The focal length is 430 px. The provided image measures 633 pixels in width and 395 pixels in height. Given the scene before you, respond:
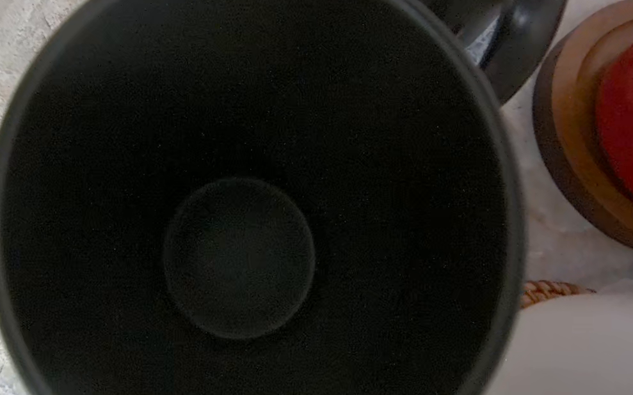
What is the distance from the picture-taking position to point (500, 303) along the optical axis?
0.076 metres

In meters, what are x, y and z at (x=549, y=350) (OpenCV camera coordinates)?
(0.068, 0.044, 0.148)

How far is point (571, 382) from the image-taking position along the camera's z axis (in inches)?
5.29

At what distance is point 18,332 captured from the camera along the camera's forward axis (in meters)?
0.059

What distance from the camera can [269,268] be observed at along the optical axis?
0.511 ft

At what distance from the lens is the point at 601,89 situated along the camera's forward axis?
0.688 ft

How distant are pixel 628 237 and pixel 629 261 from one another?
0.011m

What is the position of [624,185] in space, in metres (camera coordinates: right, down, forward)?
(0.119, -0.004, 0.202)

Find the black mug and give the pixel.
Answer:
(250,229)

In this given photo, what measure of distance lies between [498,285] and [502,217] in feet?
0.035

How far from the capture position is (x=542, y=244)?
0.205 m

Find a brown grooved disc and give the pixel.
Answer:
[575,170]

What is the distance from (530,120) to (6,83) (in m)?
0.240

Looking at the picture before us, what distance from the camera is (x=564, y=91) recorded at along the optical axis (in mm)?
212

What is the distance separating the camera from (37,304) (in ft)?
0.220

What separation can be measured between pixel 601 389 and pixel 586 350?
0.013m
